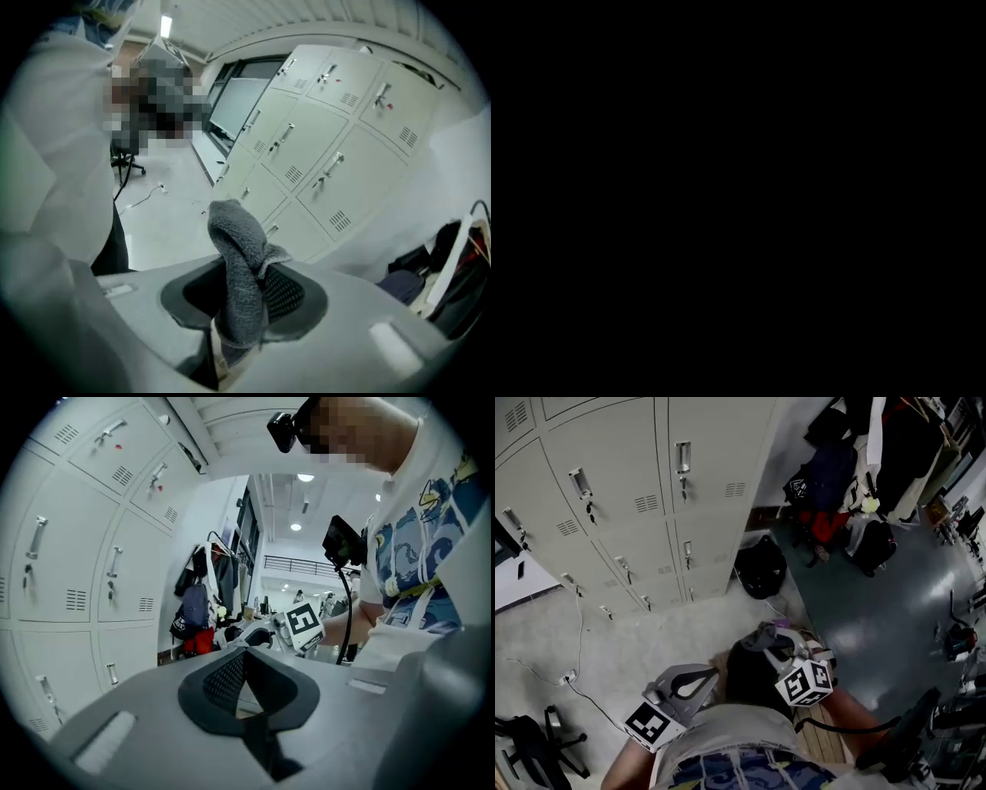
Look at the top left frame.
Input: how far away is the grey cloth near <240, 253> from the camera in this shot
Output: around 8.4 centimeters
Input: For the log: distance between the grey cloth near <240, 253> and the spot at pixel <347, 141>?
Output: around 54.5 centimeters
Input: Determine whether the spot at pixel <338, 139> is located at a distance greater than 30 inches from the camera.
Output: no
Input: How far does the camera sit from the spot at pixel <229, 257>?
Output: around 8.6 centimeters
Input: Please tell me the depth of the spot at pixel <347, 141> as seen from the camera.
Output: around 34.1 centimeters
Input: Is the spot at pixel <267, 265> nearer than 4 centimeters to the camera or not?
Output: no
